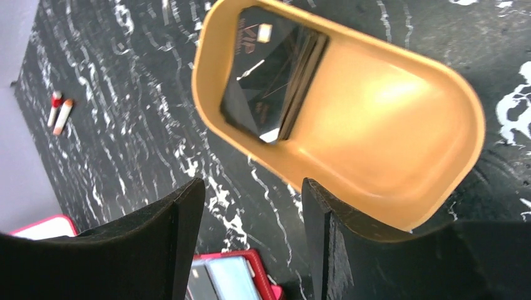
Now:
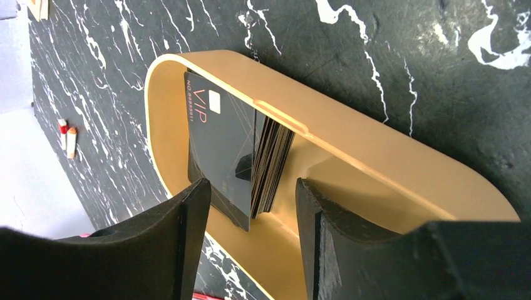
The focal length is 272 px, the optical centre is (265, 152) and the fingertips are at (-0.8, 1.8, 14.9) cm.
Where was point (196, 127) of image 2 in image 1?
[240, 59]
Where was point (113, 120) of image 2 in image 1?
[127, 84]
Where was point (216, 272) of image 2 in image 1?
[217, 223]
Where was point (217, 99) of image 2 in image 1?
[268, 30]
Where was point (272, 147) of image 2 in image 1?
[303, 74]
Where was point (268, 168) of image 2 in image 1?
[296, 92]
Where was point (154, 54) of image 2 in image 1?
[193, 16]
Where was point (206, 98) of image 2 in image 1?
[257, 31]
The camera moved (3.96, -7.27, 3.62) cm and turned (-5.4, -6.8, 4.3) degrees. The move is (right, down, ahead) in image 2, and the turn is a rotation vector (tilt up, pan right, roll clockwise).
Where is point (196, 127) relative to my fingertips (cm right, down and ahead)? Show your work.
Same point in image 1: (240, 59)
Lens distortion: small
Without the rotation = (240, 59) rotated by (5.4, 6.8, -4.3) degrees = (264, 31)
Shift in y = 31 - 127 = -96 px
Pixels from centre = 31 - 152 = -121 px
Depth = (focal length × move down - pixels from centre × move ahead) / shift = (272 × (-7.27) - (-121) × 3.62) / (-96) = (-1977.44 - (-438.02)) / (-96) = -1539.42 / (-96) = 16.0 cm
Right of the camera = (x - centre x) × depth / focal length = (196 - 265) × 16.0 / 272 = -4.1 cm
Down from the camera = (y - centre y) × depth / focal length = (127 - 152) × 16.0 / 272 = -1.5 cm
From the fingertips = (right, down, depth) - fingertips = (-4.1, -1.5, 16.0) - (-0.8, 1.8, 14.9) = (-3.3, -3.3, 1.1) cm
Would closing now pinch that exact spot? no
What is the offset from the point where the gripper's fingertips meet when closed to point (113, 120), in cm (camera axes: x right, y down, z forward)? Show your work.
Same point in image 1: (127, 84)
Lens distortion: small
Without the rotation = (127, 84) rotated by (5.4, 6.8, -4.3) degrees = (157, 70)
Shift in y = 70 - 120 = -50 px
Pixels from centre = 70 - 152 = -82 px
Depth = (focal length × move down - pixels from centre × move ahead) / shift = (272 × (-7.27) - (-82) × 3.62) / (-50) = (-1977.44 - (-296.84)) / (-50) = -1680.6 / (-50) = 33.6 cm
Right of the camera ≈ -19.0 cm
Down from the camera ≈ -4.1 cm
From the fingertips = (right, down, depth) - fingertips = (-19.0, -4.1, 33.6) - (-0.8, 1.8, 14.9) = (-18.2, -5.9, 18.7) cm
Would closing now pinch that exact spot? no
